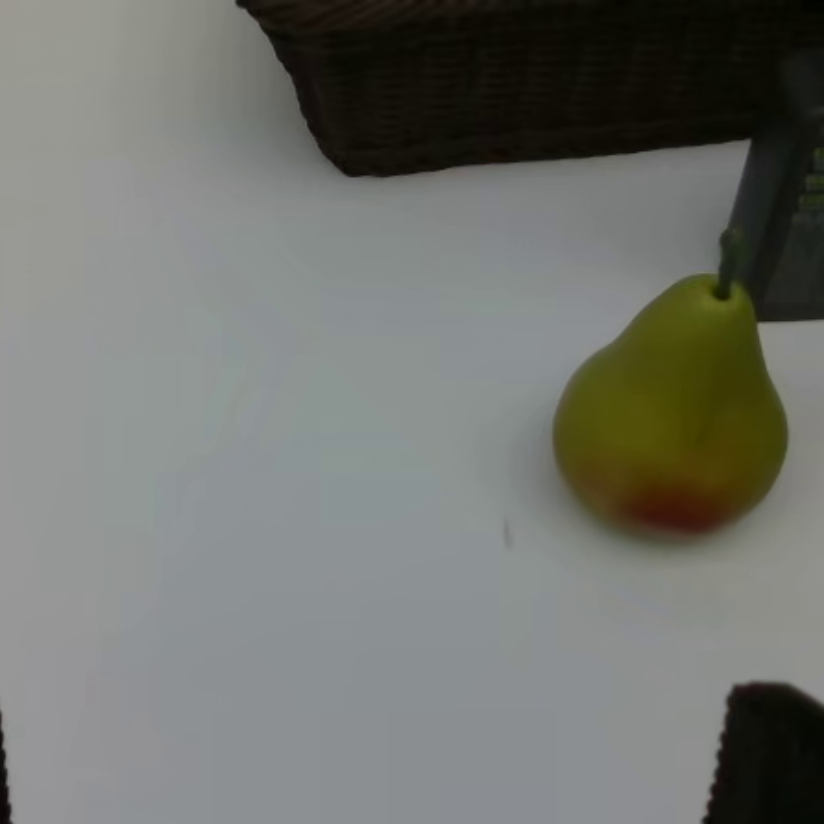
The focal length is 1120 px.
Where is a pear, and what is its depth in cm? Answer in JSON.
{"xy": [673, 435], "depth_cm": 33.0}
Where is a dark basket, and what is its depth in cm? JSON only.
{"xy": [409, 84], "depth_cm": 45.3}
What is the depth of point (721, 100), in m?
0.48
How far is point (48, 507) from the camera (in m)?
0.38
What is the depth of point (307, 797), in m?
0.32
